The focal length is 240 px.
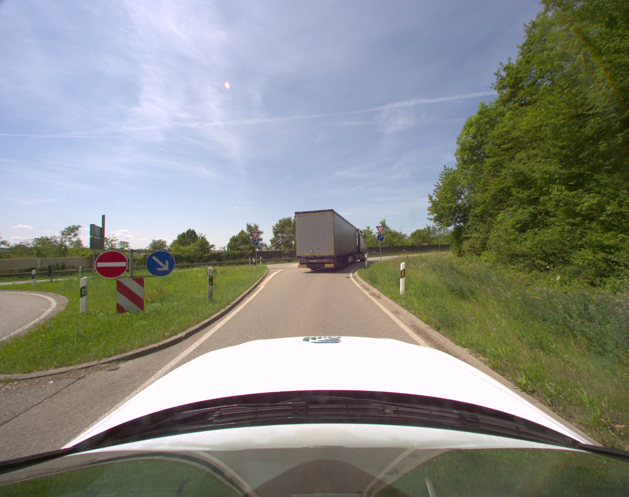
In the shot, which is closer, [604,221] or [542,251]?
[604,221]

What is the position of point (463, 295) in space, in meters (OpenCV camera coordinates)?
(4.15, 1.37, 6.77)

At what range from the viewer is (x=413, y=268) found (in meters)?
12.2

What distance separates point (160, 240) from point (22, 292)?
45098mm

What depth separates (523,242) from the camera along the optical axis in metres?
11.2

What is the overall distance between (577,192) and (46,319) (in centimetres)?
1644

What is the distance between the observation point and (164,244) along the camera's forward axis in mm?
52867

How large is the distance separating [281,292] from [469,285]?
6291 millimetres

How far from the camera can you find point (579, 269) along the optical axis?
738 cm

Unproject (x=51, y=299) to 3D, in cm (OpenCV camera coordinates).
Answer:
(-1093, 212, 961)

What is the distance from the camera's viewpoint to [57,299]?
384 inches

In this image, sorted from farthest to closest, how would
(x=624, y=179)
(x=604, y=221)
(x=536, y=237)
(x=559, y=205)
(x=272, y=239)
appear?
(x=272, y=239) > (x=536, y=237) > (x=559, y=205) > (x=604, y=221) > (x=624, y=179)

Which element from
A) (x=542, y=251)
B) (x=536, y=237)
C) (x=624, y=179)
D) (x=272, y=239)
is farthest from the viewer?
(x=272, y=239)

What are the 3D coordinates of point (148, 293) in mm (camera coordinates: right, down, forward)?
(-4096, 1095, 5663)

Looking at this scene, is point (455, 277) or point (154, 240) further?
point (154, 240)

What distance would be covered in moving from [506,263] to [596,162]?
6.65 m

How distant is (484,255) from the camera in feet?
50.7

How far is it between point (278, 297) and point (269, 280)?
4388 mm

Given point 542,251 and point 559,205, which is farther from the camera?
point 542,251

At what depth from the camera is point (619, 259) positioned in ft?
21.0

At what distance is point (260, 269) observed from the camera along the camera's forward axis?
57.6 ft

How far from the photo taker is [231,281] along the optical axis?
34.7 feet

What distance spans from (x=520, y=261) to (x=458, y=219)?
36.1 feet
